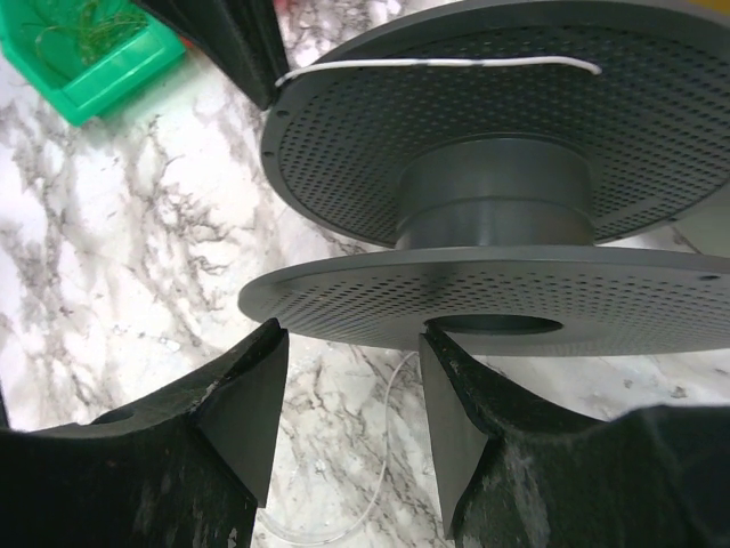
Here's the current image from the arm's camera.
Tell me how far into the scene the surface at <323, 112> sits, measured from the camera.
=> About 145 millimeters.
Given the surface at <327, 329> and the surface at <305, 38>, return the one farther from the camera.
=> The surface at <305, 38> is further away.
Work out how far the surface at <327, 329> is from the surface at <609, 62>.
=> 121 millimeters or so.
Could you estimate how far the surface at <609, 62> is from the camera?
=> It's roughly 114 millimeters from the lens.
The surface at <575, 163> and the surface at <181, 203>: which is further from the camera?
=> I'd go with the surface at <181, 203>.
